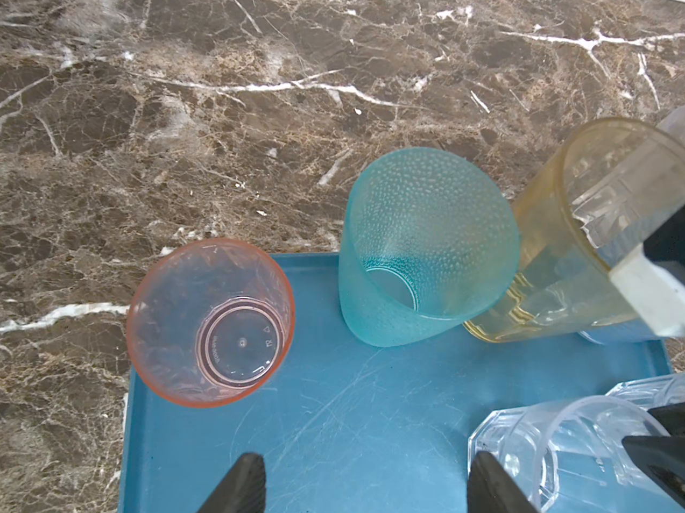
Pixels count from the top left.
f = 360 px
* **depth at the tray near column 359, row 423:** 9.3 inches
